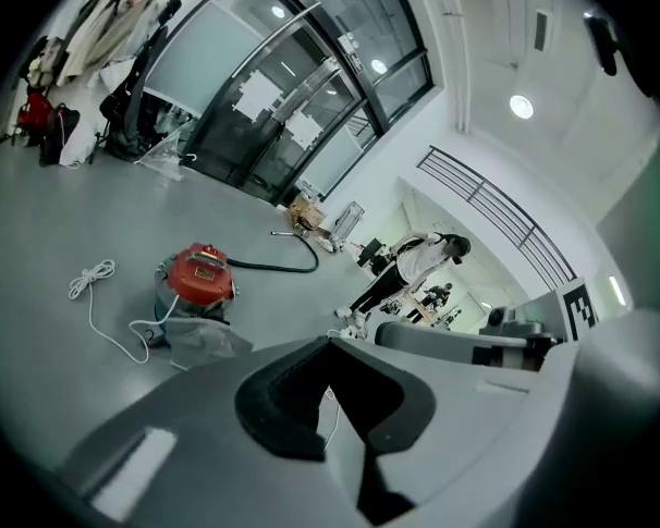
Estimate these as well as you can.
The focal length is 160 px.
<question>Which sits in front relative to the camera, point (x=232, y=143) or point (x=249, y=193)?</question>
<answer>point (x=232, y=143)</answer>
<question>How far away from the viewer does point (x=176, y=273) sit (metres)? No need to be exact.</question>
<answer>about 0.4 m</answer>
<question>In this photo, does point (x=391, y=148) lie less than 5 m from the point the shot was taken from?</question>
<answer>yes</answer>
